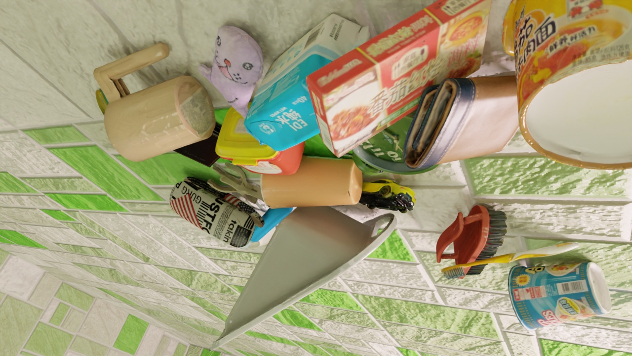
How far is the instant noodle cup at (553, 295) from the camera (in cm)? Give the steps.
Opposite edges: (509, 294), (609, 294)
Physical span parallel to the image plane ≈ 14.5 cm
Span in the image = 609 - 509 = 100 px
Focal length ≈ 450 px
Distance from the camera = focal length · physical span / span in the image = 450 · 14.5 / 100 = 65.2 cm
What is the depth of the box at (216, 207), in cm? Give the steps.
Opposite edges: (173, 186), (253, 233)
Physical span parallel to the image plane ≈ 15.9 cm
Span in the image = √((253 - 173)² + (233 - 186)²) = 93 px
Distance from the camera = focal length · physical span / span in the image = 450 · 15.9 / 93 = 76.9 cm
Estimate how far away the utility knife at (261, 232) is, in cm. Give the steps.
Opposite edges: (282, 208), (243, 248)
Physical span parallel to the image plane ≈ 10.1 cm
Span in the image = √((282 - 243)² + (248 - 208)²) = 56 px
Distance from the camera = focal length · physical span / span in the image = 450 · 10.1 / 56 = 81.2 cm
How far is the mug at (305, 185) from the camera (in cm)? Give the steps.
Opposite edges: (260, 183), (362, 179)
Physical span parallel to the image plane ≈ 13.8 cm
Span in the image = √((362 - 260)² + (183 - 179)²) = 102 px
Distance from the camera = focal length · physical span / span in the image = 450 · 13.8 / 102 = 60.9 cm
